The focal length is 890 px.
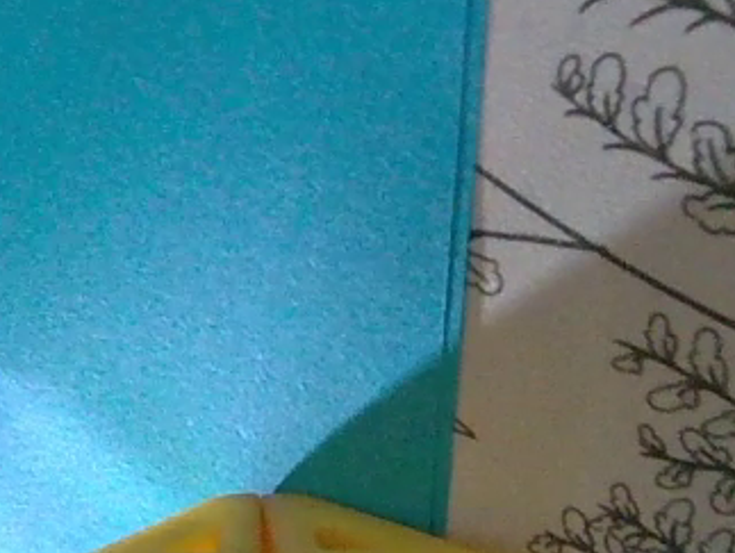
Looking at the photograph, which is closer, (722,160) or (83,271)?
(722,160)

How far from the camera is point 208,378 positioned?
0.089 meters

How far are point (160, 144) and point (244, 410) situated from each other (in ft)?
0.091

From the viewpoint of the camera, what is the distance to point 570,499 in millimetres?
75

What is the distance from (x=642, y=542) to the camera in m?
0.074

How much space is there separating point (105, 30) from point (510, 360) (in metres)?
0.045

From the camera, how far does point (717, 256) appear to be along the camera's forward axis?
0.201 feet

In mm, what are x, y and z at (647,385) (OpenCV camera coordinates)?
(20, 8, 68)

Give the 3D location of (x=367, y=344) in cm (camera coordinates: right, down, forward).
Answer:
(0.0, 0.6, 7.8)

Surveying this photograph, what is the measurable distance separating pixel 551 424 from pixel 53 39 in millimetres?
55

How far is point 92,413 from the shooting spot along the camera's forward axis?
0.100 m

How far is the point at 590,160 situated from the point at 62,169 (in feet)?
0.168

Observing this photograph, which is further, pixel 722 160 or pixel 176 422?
pixel 176 422

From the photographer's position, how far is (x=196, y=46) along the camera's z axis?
0.237 feet

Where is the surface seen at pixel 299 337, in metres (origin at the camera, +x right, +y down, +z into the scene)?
(-0.006, 0.005, 0.081)

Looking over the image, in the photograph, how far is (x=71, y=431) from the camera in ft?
0.340

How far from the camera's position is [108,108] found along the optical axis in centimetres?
8.0

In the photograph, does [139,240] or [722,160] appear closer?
[722,160]

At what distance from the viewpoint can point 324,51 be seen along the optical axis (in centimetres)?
6.7
